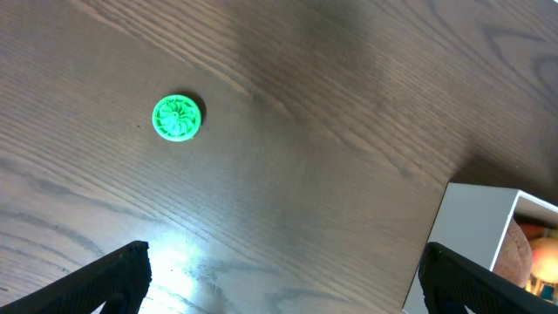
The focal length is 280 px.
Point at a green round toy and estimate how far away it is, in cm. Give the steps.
Position in the image: (177, 113)
Edge pixels: (153, 117), (200, 117)
Apparent size = 200 − 153 = 47 px
True size ≈ 5.1 cm
Distance = focal length × true size ÷ apparent size = 280 × 5.1 ÷ 47 = 30.4 cm
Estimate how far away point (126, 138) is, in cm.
32.7
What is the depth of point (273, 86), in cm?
35.7
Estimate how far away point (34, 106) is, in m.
0.31
